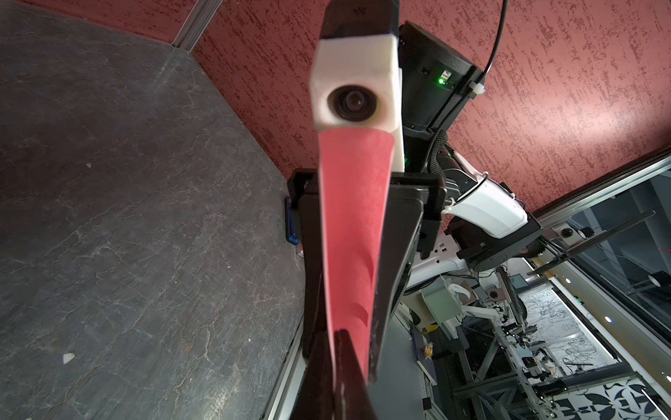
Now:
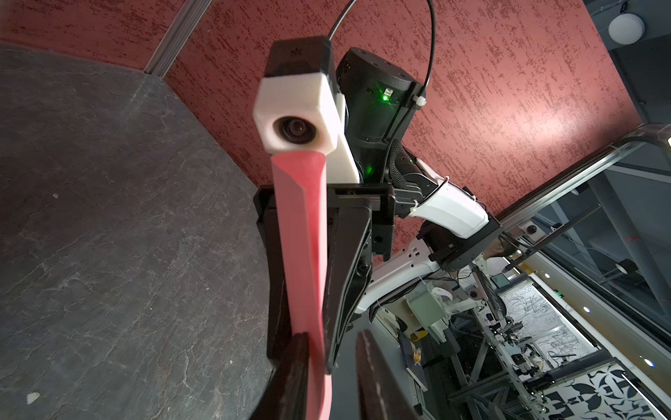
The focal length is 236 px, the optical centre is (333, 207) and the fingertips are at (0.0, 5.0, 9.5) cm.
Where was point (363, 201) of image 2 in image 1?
[413, 192]
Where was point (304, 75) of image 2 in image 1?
[371, 37]
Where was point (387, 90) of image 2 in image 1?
[445, 72]
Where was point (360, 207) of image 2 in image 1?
[409, 198]
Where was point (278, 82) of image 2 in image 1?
[339, 45]
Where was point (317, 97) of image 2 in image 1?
[389, 62]
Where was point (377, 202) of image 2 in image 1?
[425, 194]
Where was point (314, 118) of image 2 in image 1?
[381, 87]
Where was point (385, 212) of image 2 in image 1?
[432, 206]
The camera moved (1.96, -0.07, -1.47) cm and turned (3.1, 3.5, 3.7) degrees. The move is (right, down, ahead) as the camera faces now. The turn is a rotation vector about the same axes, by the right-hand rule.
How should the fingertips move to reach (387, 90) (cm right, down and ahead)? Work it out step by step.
In image 1: (445, 72)
Lens distortion: small
With the camera's turn undone = (445, 72) rotated by (-3.1, -3.5, -3.7) degrees = (417, 85)
Shift in x = 417 - 387 = 30 px
Pixels from centre = 417 - 333 = 84 px
Depth = (focal length * move right - pixels from centre * move ahead) / shift = (236 * 1.96 - 84 * (-1.47)) / 30 = (462.56 - (-123.48)) / 30 = 586.04 / 30 = 19.5 cm
Right of the camera ≈ 4.5 cm
Down from the camera ≈ -9.1 cm
From the fingertips = (right, down, depth) - fingertips = (4.5, -9.1, 19.5) - (0.0, 5.0, 9.5) = (4.5, -14.1, 10.0) cm
Is that point where the fingertips would close? no
